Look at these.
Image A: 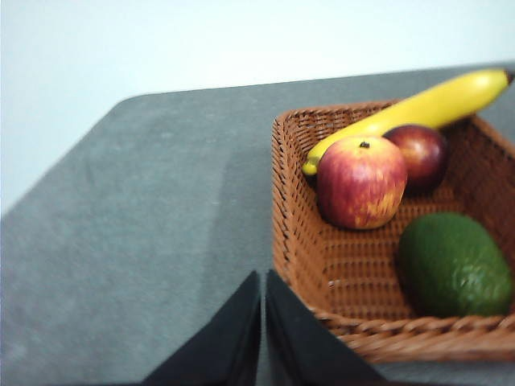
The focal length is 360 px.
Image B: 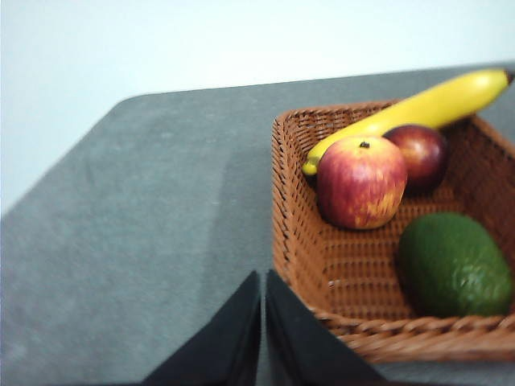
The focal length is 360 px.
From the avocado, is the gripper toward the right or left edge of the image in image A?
Left
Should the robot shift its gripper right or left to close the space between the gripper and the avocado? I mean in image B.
Right
